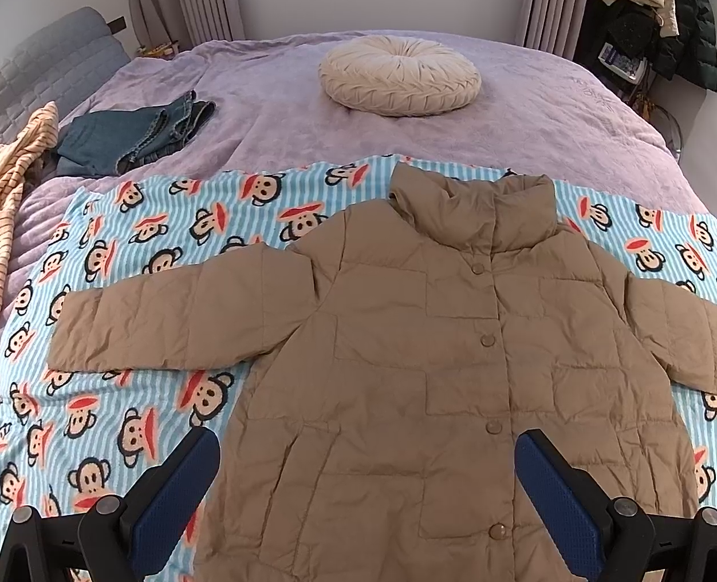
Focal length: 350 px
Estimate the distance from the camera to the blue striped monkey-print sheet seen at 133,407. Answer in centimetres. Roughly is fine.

37 centimeters

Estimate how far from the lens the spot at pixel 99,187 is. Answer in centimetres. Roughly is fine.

67 centimeters

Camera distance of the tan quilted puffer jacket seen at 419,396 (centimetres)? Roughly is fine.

34 centimeters

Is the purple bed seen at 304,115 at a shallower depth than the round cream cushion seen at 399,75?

no

